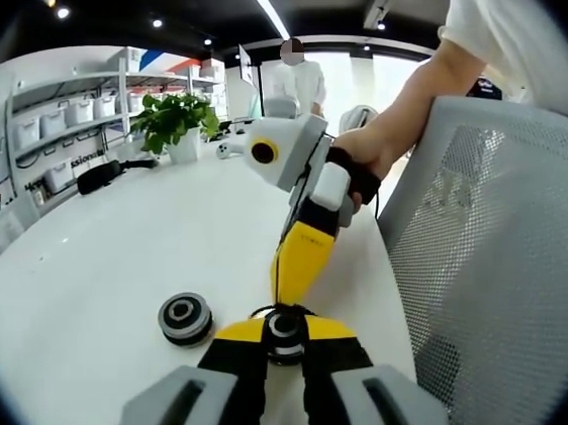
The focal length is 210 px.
### What's the camera's distance to the surface at column 170, row 301?
137 millimetres

### Which is the closer of the two, the surface at column 201, row 146 or the surface at column 431, row 240?
the surface at column 431, row 240

### Guess how far the surface at column 366, row 133 is from the lens.
206 millimetres

